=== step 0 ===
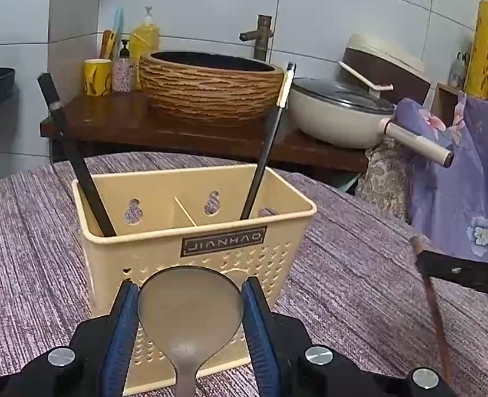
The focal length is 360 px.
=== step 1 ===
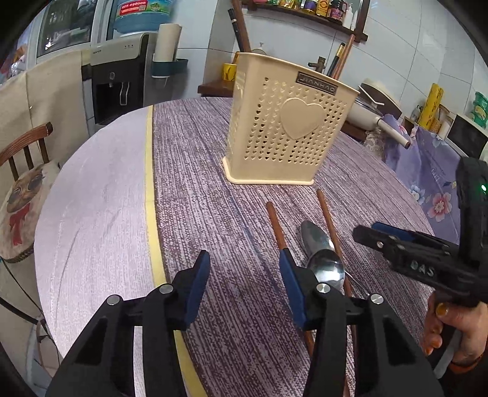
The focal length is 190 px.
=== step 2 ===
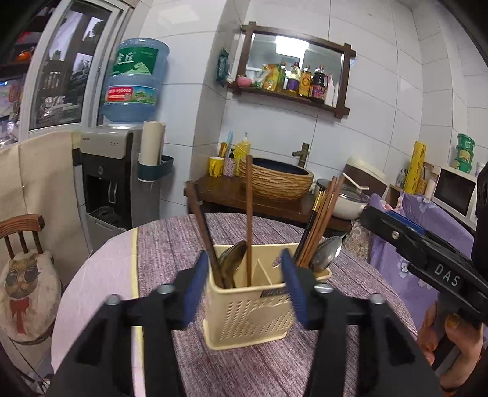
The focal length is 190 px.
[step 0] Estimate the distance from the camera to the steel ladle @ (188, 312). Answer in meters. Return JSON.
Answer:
{"answer_m": 0.119}
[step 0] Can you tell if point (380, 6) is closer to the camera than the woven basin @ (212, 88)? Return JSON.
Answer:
{"answer": false}
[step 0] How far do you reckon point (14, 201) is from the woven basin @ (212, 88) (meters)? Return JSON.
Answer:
{"answer_m": 0.490}
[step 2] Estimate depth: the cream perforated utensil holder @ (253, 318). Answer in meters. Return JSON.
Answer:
{"answer_m": 0.188}
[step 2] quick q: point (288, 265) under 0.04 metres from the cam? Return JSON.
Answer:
{"answer": false}
